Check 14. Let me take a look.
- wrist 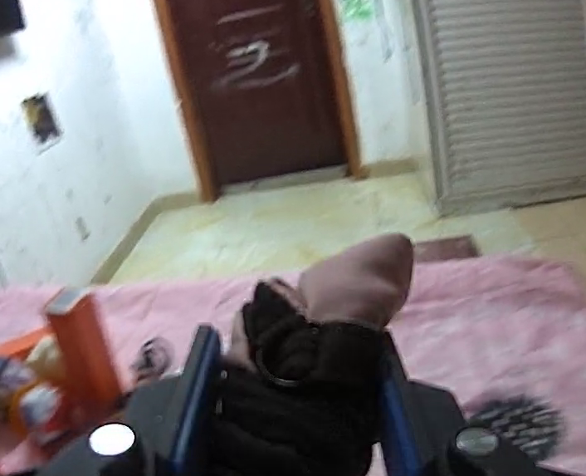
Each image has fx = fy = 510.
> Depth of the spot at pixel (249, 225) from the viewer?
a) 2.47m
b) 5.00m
a
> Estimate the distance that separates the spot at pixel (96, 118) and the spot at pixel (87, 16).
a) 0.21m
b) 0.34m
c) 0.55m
c
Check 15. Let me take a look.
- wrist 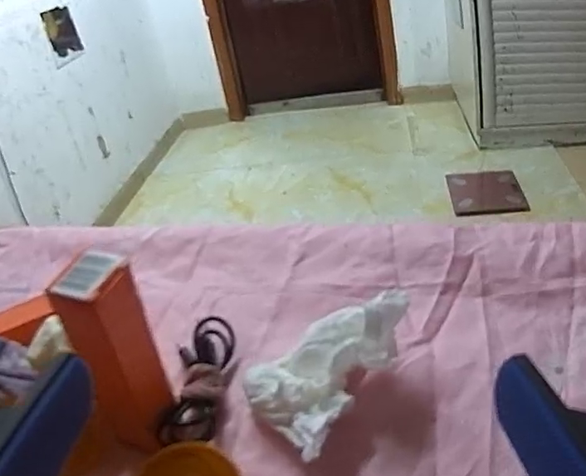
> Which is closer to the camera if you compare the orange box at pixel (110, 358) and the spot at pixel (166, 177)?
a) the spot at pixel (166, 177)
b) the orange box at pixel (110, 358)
b
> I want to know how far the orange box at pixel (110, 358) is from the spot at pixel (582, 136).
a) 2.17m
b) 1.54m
a
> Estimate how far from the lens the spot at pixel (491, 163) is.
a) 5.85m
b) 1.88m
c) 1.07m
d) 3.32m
b
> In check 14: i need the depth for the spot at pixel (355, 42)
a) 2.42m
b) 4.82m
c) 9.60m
a
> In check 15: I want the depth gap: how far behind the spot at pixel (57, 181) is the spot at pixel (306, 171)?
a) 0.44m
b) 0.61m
a
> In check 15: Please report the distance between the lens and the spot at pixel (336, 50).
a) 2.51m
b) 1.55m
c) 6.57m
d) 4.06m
a
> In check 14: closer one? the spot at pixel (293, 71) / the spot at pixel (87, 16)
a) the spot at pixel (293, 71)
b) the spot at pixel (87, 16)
b
